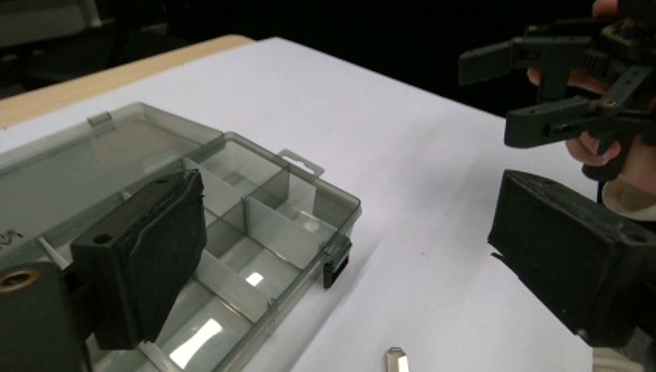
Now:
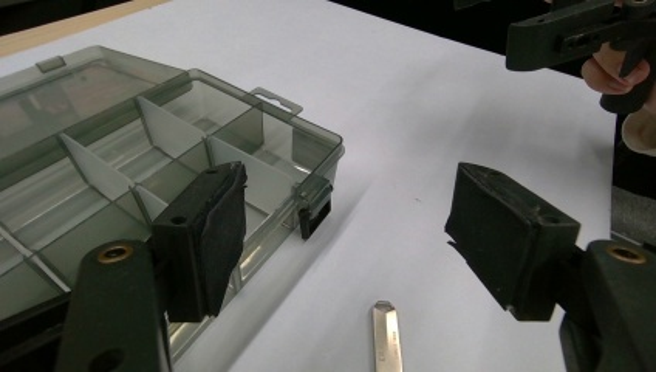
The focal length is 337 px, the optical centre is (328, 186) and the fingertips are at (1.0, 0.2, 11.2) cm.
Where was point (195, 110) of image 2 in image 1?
[226, 165]
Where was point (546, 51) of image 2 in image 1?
[538, 135]
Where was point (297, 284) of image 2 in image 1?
[320, 330]
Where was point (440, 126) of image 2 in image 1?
[441, 183]
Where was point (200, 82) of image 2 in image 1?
[233, 143]
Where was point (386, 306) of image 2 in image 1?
[398, 352]
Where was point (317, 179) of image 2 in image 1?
[340, 237]
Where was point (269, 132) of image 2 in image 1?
[294, 190]
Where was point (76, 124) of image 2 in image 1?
[133, 182]
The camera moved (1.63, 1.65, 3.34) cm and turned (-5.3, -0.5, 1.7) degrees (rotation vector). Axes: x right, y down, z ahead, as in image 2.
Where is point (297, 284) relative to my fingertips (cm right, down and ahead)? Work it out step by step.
Match in image 1: (320, 330)
Lens distortion: small
Corrected for the turn = (320, 330) rotated by (5.3, 0.5, -1.7) degrees = (327, 295)
Shift in x = 327 - 297 = 30 px
Pixels from centre = 327 - 328 = -1 px
Depth = (focal length · move right - pixels from centre · move ahead) / shift = (337 · 1.63 - (-1) · 3.34) / 30 = (549.31 - (-3.34)) / 30 = 552.65 / 30 = 18.4 cm
Right of the camera = (x - centre x) · depth / focal length = (297 - 328) · 18.4 / 337 = -1.7 cm
Down from the camera = (y - centre y) · depth / focal length = (284 - 186) · 18.4 / 337 = 5.4 cm
From the fingertips = (right, down, depth) - fingertips = (-1.7, 5.4, 18.4) - (1.0, 0.2, 11.2) = (-2.7, 5.2, 7.2) cm
Between the fingers? no
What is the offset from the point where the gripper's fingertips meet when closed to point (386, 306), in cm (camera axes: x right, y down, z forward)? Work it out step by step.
Match in image 1: (398, 352)
Lens distortion: small
Corrected for the turn = (398, 352) rotated by (5.3, 0.5, -1.7) degrees = (403, 313)
Shift in x = 403 - 386 = 17 px
Pixels from centre = 403 - 328 = 75 px
Depth = (focal length · move right - pixels from centre · move ahead) / shift = (337 · 1.63 - 75 · 3.34) / 17 = (549.31 - 250.5) / 17 = 298.81 / 17 = 17.6 cm
Right of the camera = (x - centre x) · depth / focal length = (386 - 328) · 17.6 / 337 = 3.0 cm
Down from the camera = (y - centre y) · depth / focal length = (306 - 186) · 17.6 / 337 = 6.3 cm
From the fingertips = (right, down, depth) - fingertips = (3.0, 6.3, 17.6) - (1.0, 0.2, 11.2) = (2.0, 6.1, 6.4) cm
Between the fingers? no
